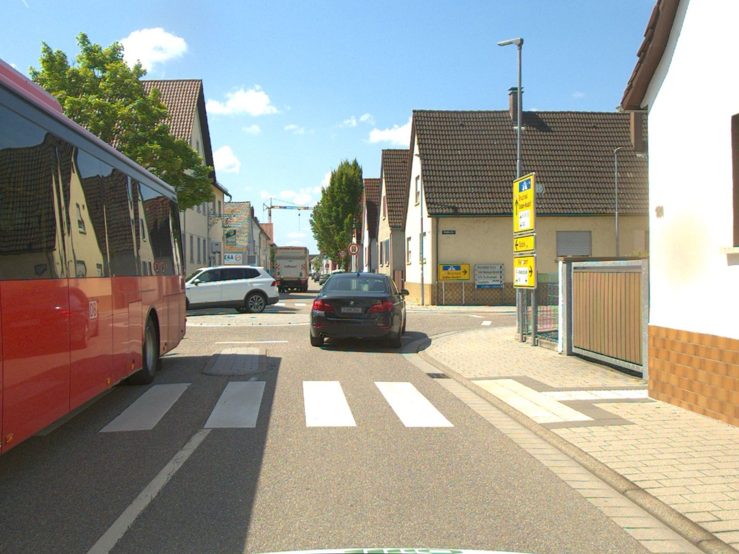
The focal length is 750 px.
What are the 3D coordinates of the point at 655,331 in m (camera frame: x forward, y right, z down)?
(8.82, 3.37, 0.61)

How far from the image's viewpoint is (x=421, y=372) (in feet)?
37.8

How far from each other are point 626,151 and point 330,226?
92.2 ft

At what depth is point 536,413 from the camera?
8.05 m

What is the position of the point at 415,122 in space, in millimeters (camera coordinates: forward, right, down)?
(35961, 2223, -7099)

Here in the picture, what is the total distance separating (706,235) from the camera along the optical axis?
7784 mm

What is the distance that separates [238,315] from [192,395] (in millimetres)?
15385

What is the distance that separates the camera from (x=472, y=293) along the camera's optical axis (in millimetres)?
32759

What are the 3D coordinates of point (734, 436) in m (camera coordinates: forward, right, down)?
(6.73, 3.28, 1.37)

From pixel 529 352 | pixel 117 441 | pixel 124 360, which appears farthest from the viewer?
pixel 529 352

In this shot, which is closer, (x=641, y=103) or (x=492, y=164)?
(x=641, y=103)

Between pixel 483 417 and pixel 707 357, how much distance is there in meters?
2.38

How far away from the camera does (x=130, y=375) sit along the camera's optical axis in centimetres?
886

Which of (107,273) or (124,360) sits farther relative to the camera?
(124,360)

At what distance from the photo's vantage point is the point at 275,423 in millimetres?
7554

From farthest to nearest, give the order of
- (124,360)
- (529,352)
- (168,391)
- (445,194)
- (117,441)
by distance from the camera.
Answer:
(445,194), (529,352), (168,391), (124,360), (117,441)

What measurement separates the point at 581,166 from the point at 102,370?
3069 cm

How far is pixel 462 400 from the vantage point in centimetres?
911

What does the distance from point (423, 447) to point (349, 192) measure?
2069 inches

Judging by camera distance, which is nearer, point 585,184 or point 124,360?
point 124,360

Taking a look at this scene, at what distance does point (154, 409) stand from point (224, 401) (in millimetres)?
801

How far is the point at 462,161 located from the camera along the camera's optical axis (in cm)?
3458

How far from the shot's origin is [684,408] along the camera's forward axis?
8.16 meters
